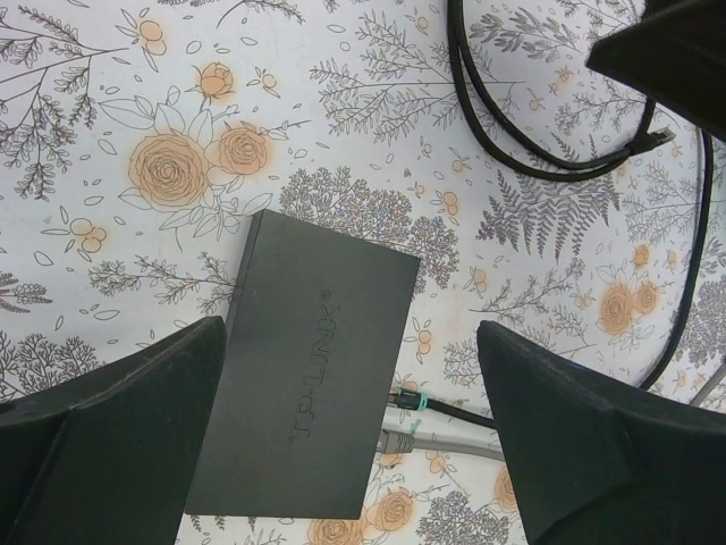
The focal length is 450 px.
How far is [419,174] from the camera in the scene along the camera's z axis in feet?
0.972

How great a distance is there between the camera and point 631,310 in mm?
390

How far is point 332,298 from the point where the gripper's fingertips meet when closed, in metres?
0.098

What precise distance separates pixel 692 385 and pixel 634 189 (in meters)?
0.208

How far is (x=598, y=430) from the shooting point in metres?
0.077

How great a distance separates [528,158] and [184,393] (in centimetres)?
30.6

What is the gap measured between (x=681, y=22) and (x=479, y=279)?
0.180m

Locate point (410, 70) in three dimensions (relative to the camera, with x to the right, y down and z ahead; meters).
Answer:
(0.037, -0.135, 0.291)

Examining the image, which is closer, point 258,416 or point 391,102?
point 258,416

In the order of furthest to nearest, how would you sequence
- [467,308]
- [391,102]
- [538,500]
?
[467,308] > [391,102] > [538,500]

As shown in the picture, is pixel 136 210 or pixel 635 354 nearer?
pixel 136 210

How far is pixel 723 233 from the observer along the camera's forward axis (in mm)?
444

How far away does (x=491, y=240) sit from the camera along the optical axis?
323 mm

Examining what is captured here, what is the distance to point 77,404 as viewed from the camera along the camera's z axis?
0.077m

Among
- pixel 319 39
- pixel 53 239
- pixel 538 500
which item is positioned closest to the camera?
pixel 538 500

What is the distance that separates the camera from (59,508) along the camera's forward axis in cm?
6.9

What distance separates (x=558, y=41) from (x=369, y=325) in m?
0.275

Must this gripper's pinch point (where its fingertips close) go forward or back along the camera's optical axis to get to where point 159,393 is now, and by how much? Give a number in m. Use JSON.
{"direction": "back", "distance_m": 0.048}

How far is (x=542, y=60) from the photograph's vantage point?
0.338 m

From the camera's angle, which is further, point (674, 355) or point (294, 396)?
point (674, 355)

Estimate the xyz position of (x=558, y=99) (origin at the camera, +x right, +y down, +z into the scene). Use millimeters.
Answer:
(160, -139, 346)

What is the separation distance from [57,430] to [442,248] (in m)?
0.265

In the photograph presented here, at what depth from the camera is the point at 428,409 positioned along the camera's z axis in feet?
1.002

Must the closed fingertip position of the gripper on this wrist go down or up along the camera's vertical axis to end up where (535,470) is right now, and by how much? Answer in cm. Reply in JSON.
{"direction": "down", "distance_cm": 2.7}

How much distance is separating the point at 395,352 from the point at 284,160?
0.426ft

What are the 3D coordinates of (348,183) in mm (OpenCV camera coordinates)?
(-3, -58, 276)

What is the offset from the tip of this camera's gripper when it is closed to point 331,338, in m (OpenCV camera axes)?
(-0.011, 0.016, 0.097)
